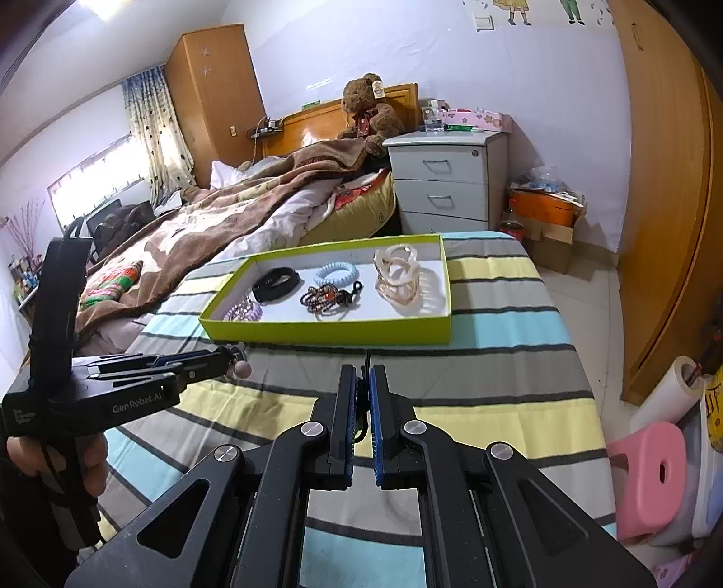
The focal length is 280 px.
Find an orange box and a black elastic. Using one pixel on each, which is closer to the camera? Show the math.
Orange box: pixel (533, 205), depth ≈ 93.2 cm
Black elastic: pixel (262, 288), depth ≈ 36.2 cm
Depths: 36.2 < 93.2
Answer: black elastic
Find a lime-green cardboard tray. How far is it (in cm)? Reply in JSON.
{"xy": [420, 329], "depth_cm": 23.1}
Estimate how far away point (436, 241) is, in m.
0.334
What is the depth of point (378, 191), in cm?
105.4
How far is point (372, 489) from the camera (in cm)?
15.4
